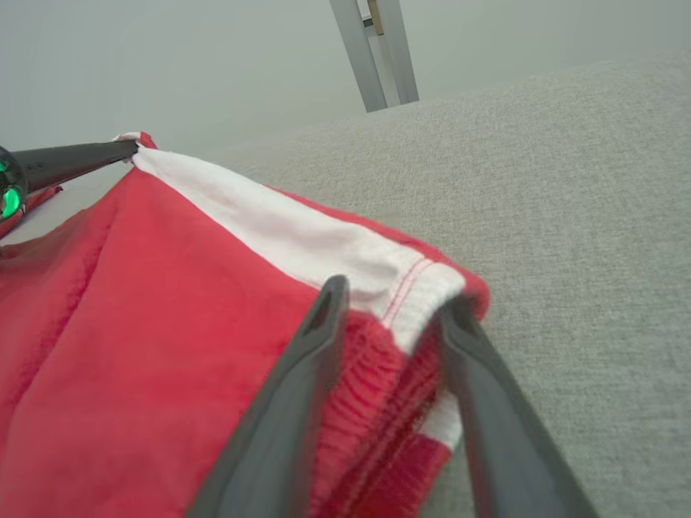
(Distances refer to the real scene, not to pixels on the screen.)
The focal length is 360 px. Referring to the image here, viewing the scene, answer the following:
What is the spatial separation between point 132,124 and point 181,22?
0.245 metres

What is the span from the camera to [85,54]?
64.6cm

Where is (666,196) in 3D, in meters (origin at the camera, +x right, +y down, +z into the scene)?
(0.134, -0.026, 0.134)

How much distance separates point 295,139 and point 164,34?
18.13 inches

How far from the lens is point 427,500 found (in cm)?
10.0

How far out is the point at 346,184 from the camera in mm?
222

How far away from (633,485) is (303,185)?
21.6cm

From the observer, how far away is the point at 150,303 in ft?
0.583

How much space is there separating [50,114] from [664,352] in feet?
3.303

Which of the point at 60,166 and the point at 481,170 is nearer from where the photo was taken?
the point at 481,170

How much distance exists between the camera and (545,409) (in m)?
0.100

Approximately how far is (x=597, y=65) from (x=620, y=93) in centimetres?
5.6

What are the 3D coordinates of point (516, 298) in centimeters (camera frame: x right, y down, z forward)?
(6.4, 1.5, 12.7)

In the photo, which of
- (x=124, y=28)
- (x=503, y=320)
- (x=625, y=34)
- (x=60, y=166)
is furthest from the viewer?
(x=124, y=28)

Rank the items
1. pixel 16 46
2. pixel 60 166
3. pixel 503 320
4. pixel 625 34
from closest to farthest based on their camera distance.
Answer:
pixel 503 320, pixel 60 166, pixel 625 34, pixel 16 46

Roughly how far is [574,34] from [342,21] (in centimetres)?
34.3

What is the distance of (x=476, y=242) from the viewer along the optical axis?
152 mm

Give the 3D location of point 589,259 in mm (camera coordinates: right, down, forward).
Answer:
(93, 0, 128)

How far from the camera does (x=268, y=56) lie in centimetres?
59.3

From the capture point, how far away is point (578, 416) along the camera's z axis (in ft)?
0.315

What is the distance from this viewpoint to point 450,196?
0.180m

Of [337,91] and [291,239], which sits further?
[337,91]
